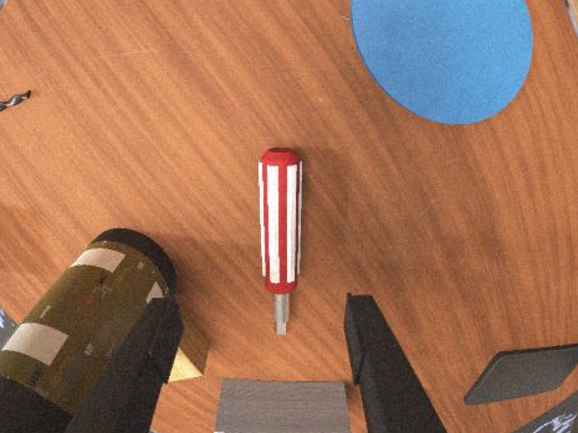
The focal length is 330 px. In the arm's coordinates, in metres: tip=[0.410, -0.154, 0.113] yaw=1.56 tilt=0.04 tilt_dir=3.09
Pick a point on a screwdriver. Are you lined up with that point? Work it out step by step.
Screwdriver: pixel (280, 228)
Going straight down, the gripper lands at: (268, 228)
Error right in the image ≈ 0.005 m
Error up in the image ≈ 0.000 m
Image right, in the arm's axes = (cos(yaw), sin(yaw)) = (cos(1.56), sin(1.56)) = (0.011, 1.000)
Image up, in the arm's axes = (-sin(yaw), cos(yaw)) = (-1.000, 0.011)
Move = error right × image right + error up × image up = 0.005 × (0.011, 1.000) + 0.000 × (-1.000, 0.011) = (0.000, 0.005) m
Goal = tip + move = (0.410, -0.154) + (0.000, 0.005) = (0.410, -0.149) m
Distance to move = √(0.000² + 0.005²) = 0.005 m
Lined up (within 0.02 m)? 0.005 < 0.02, so yes
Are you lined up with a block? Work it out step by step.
Block: pixel (282, 418)
Going straight down, the gripper lands at: (268, 228)
Error right in the image ≈ 0.001 m
Error up in the image ≈ -0.131 m
Image right, in the arm's axes = (cos(yaw), sin(yaw)) = (cos(1.56), sin(1.56)) = (0.011, 1.000)
Image up, in the arm's axes = (-sin(yaw), cos(yaw)) = (-1.000, 0.011)
Move = error right × image right + error up × image up = 0.001 × (0.011, 1.000) + (-0.131) × (-1.000, 0.011) = (0.131, 0.000) m
Goal = tip + move = (0.410, -0.154) + (0.131, 0.000) = (0.541, -0.154) m
Distance to move = √(0.131² + 0.000²) = 0.131 m
Lined up (within 0.02 m)? 0.131 ≥ 0.02, so no
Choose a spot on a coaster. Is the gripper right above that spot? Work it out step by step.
Coaster: pixel (445, 51)
Going straight down, the gripper lands at: (268, 228)
Error right in the image ≈ 0.082 m
Error up in the image ≈ 0.081 m
Image right, in the arm's axes = (cos(yaw), sin(yaw)) = (cos(1.56), sin(1.56)) = (0.011, 1.000)
Image up, in the arm's axes = (-sin(yaw), cos(yaw)) = (-1.000, 0.011)
Move = error right × image right + error up × image up = 0.082 × (0.011, 1.000) + 0.081 × (-1.000, 0.011) = (-0.080, 0.083) m
Goal = tip + move = (0.410, -0.154) + (-0.080, 0.083) = (0.330, -0.071) m
Distance to move = √((-0.080)² + 0.083²) = 0.115 m
Lined up (within 0.02 m)? 0.115 ≥ 0.02, so no
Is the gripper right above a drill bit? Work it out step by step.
Drill bit: pixel (0, 107)
Going straight down, the gripper lands at: (268, 228)
Error right in the image ≈ -0.151 m
Error up in the image ≈ 0.075 m
Image right, in the arm's axes = (cos(yaw), sin(yaw)) = (cos(1.56), sin(1.56)) = (0.011, 1.000)
Image up, in the arm's axes = (-sin(yaw), cos(yaw)) = (-1.000, 0.011)
Move = error right × image right + error up × image up = -0.151 × (0.011, 1.000) + 0.075 × (-1.000, 0.011) = (-0.077, -0.150) m
Goal = tip + move = (0.410, -0.154) + (-0.077, -0.150) = (0.333, -0.304) m
Distance to move = √((-0.077)² + (-0.150)²) = 0.169 m
Lined up (within 0.02 m)? 0.169 ≥ 0.02, so no
